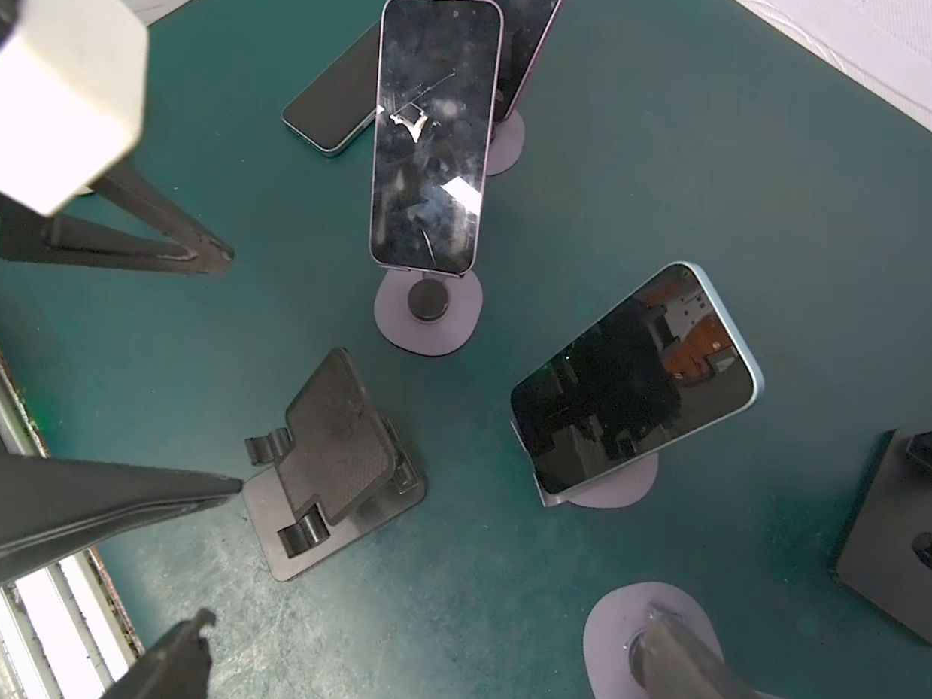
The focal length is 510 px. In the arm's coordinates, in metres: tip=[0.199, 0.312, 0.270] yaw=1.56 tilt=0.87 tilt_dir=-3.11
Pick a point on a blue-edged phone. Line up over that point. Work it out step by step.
Blue-edged phone: pixel (658, 369)
Where the gripper would land: (444, 606)
Offset right in the picture: about 0.109 m
Offset up in the picture: about 0.101 m
Picture right, in the arm's axes = (cos(yaw), sin(yaw)) = (cos(1.56), sin(1.56)) = (0.011, 1.000)
Picture up, in the arm's axes = (-sin(yaw), cos(yaw)) = (-1.000, 0.011)
Move = offset right * picture right + offset up * picture up = 0.109 * (0.011, 1.000) + 0.101 * (-1.000, 0.011) = (-0.100, 0.110) m
New position = tip + move = (0.199, 0.312) + (-0.100, 0.110) = (0.099, 0.422) m
Length of the move = sqrt((-0.100)^2 + 0.110^2) = 0.149 m
Already lined up (within 0.02 m)? 0.149 >= 0.02, so no
